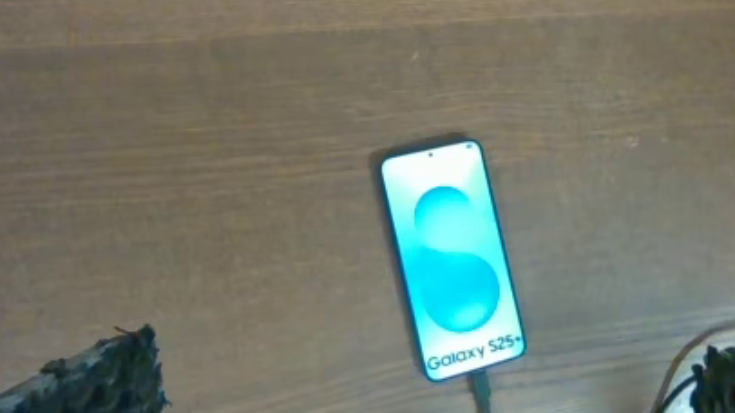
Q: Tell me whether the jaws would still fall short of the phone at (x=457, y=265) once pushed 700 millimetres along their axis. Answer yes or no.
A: No.
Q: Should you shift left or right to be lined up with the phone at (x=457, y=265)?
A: Right.
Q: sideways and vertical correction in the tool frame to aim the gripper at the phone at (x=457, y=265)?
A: 11 millimetres to the right, 170 millimetres down.
